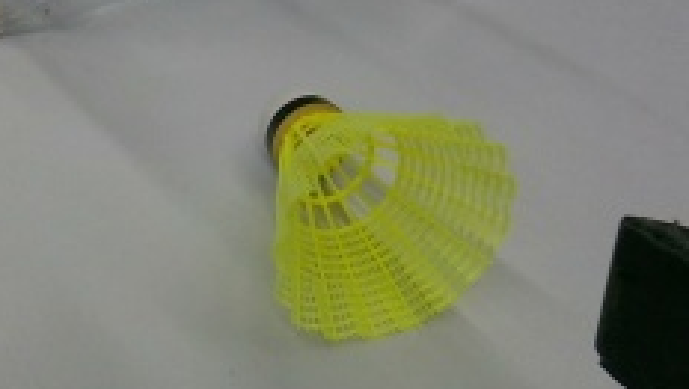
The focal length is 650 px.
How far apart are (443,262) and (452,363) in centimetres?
2.7

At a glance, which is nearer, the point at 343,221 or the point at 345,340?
the point at 345,340

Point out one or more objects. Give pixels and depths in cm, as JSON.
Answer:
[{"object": "feather skirt", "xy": [381, 221], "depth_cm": 19.5}]

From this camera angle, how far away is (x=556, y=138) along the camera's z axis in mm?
252

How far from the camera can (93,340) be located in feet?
0.525

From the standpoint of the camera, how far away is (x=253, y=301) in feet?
0.584

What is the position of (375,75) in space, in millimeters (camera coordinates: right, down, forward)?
(11, -47, 261)

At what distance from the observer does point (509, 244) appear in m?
0.210

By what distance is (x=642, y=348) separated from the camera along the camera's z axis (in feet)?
0.300

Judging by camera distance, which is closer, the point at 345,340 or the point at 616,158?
the point at 345,340

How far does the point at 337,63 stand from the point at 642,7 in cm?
16.1

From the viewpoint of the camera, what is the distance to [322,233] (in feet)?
0.633

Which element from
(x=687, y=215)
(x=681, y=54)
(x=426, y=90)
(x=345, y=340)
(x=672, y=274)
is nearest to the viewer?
(x=672, y=274)

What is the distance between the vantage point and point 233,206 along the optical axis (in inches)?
7.89

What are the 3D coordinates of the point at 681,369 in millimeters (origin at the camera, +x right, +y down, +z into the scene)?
(40, 21, 86)

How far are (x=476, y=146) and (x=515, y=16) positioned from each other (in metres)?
0.167

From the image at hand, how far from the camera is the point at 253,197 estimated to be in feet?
0.672

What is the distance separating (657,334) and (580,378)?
0.100 metres
